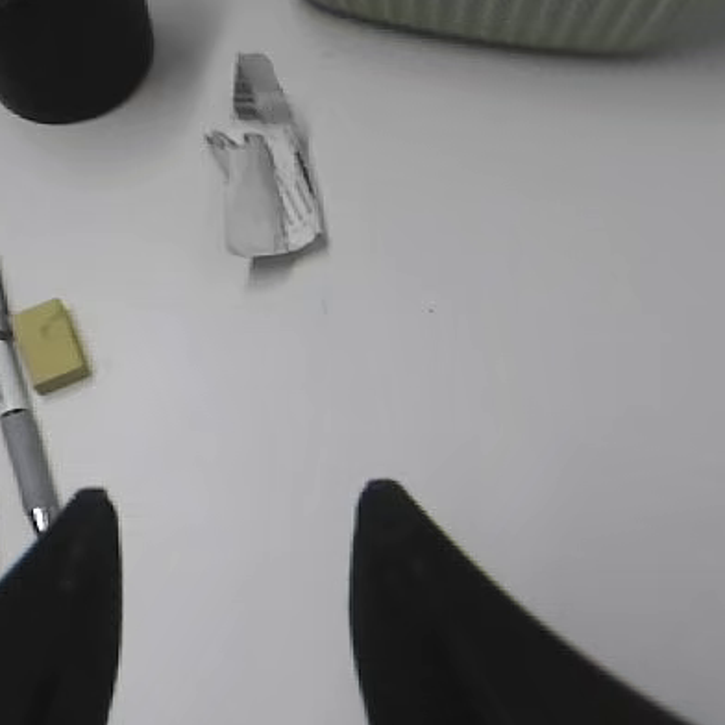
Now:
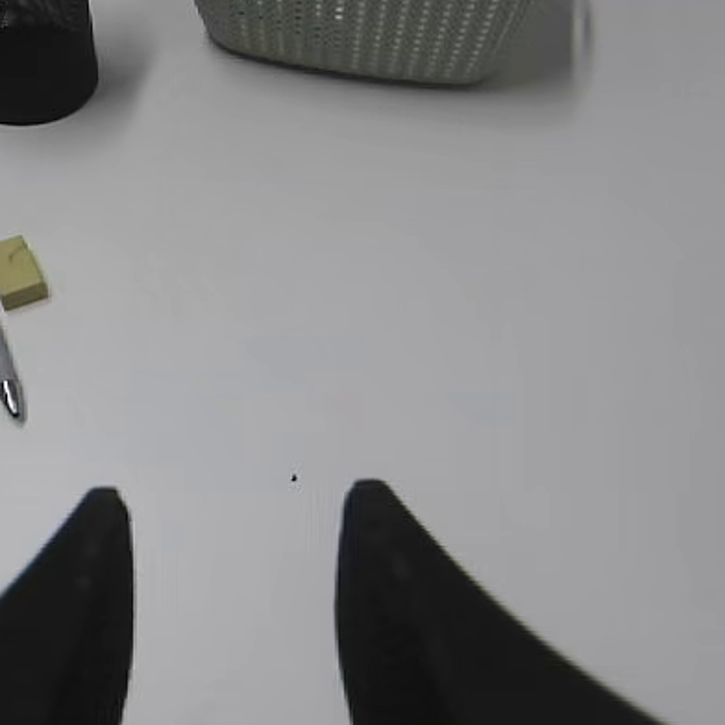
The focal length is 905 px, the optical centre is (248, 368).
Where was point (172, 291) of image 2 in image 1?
[241, 374]
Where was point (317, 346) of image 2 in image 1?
[420, 461]
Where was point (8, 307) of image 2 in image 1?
[44, 393]
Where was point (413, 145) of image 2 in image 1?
[560, 149]
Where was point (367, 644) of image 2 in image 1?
on the gripper
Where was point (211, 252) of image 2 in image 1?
[291, 316]
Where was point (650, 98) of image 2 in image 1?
out of view
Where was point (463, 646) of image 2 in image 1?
on the gripper
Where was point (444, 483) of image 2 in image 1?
hidden
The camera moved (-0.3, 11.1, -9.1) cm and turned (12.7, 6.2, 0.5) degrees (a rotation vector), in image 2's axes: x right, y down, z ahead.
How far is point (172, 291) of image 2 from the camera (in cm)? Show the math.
In image 1: (241, 374)
Lens distortion: small
Corrected for the turn = (241, 374) rotated by (-12.7, -6.2, -0.5) degrees = (142, 580)
Disparity in y = 580 - 291 = 289 px
Pixels from centre = 580 - 368 = 212 px
Depth = (focal length * move down - pixels from centre * move ahead) / disparity = (905 * 11.1 - 212 * (-9.1)) / 289 = (10045.5 - (-1929.2)) / 289 = 11974.7 / 289 = 41.4 cm
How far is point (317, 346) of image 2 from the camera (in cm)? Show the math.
In image 1: (420, 461)
Lens distortion: small
Corrected for the turn = (420, 461) rotated by (-12.7, -6.2, -0.5) degrees = (327, 668)
Disparity in y = 668 - 346 = 322 px
Pixels from centre = 668 - 368 = 300 px
Depth = (focal length * move down - pixels from centre * move ahead) / disparity = (905 * 11.1 - 300 * (-9.1)) / 322 = (10045.5 - (-2730)) / 322 = 12775.5 / 322 = 39.7 cm
